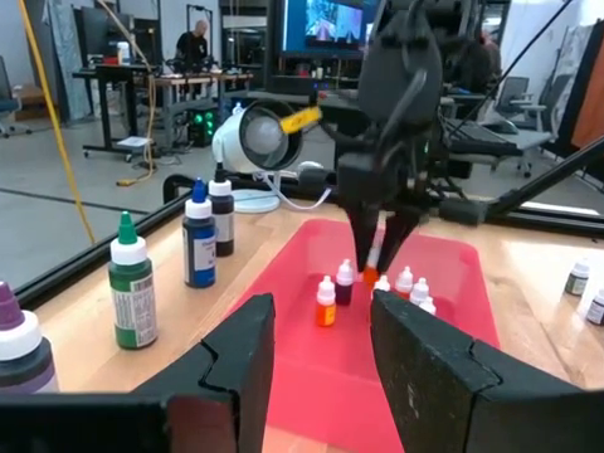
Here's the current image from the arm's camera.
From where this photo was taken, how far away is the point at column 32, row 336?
Around 21.7 cm.
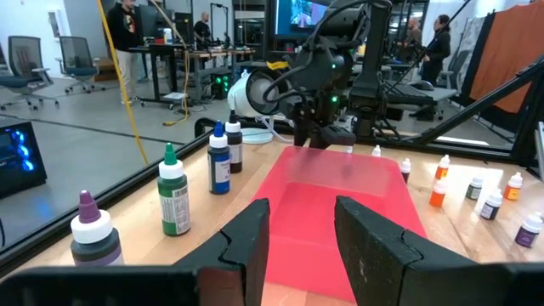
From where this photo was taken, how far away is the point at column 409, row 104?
Around 89.1 cm.
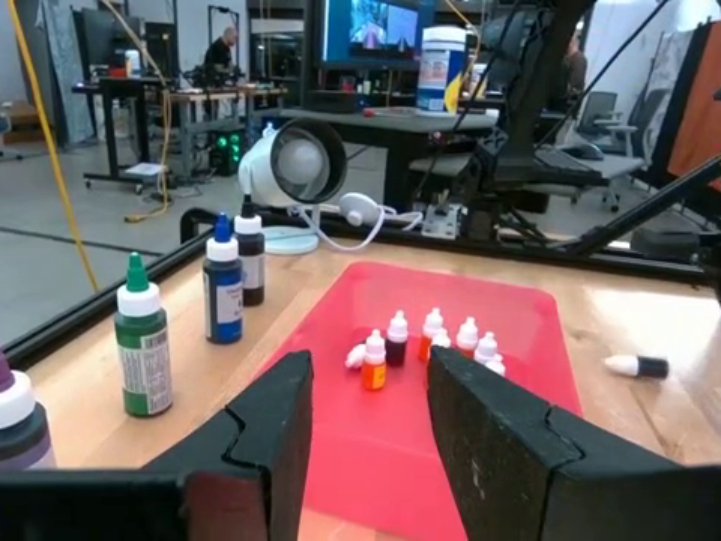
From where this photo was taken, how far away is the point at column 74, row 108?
Around 394.1 cm.
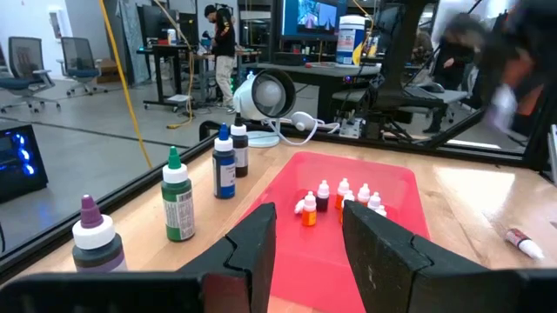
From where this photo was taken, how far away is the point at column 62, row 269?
Around 29.8 cm.
